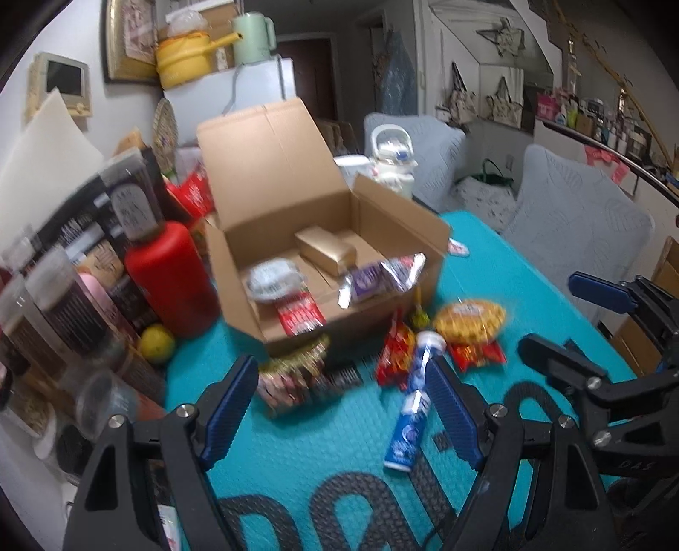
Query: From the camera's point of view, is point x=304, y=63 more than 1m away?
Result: yes
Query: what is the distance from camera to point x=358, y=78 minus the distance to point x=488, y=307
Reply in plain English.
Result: 2.35m farther.
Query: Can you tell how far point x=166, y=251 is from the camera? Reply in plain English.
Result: Its depth is about 0.26m.
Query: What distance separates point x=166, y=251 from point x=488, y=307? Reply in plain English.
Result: roughly 0.39m
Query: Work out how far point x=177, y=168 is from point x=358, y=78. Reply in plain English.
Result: I'd say 3.16m.
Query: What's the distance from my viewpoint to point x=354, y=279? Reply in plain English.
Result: It's about 0.37m away.
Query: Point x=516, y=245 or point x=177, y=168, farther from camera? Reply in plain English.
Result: The more distant is point x=516, y=245.
